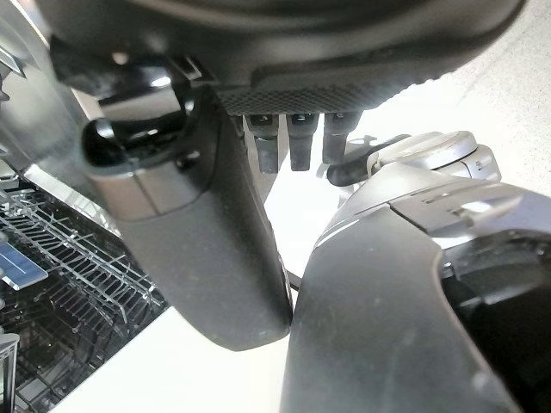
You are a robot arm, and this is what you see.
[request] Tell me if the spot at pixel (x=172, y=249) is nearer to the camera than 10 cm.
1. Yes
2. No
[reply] 1.
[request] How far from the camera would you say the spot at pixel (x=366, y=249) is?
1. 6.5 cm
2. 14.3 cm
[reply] 1.
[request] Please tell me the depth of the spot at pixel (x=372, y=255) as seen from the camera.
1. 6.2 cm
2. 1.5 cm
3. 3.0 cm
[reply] 1.
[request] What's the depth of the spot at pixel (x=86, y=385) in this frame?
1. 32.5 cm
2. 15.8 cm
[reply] 1.
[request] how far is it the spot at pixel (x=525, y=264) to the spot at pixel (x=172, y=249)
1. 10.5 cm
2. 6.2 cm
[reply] 2.
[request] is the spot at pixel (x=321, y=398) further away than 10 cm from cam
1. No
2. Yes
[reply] 1.
